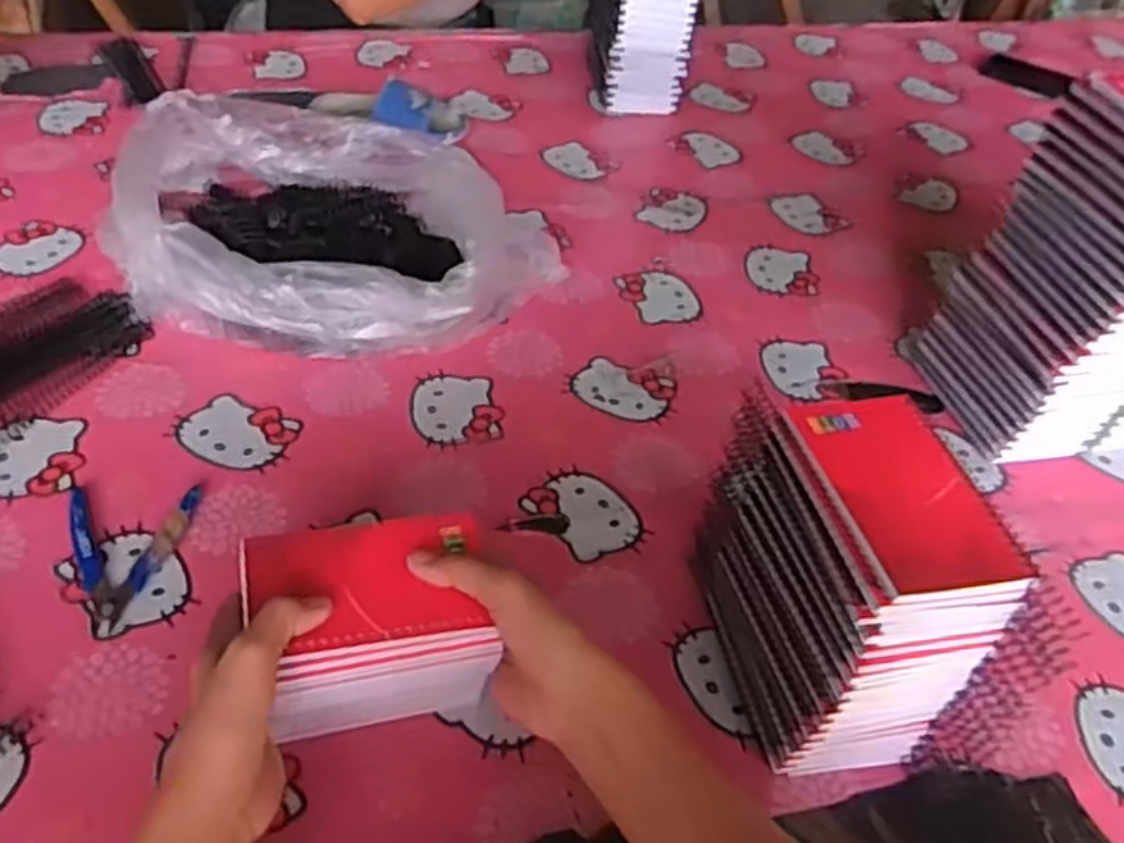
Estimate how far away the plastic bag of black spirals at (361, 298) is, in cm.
84.6
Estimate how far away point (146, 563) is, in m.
0.622
